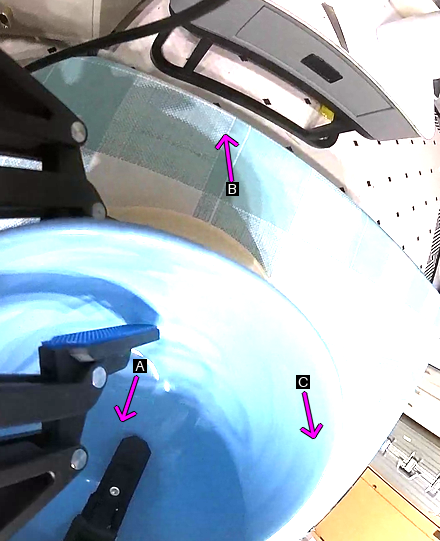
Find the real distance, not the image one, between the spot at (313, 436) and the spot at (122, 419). 11.5 centimeters
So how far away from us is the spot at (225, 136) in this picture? 17.1 centimeters
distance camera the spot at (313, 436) 9.1 centimeters
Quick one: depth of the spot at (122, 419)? 14.3 centimeters
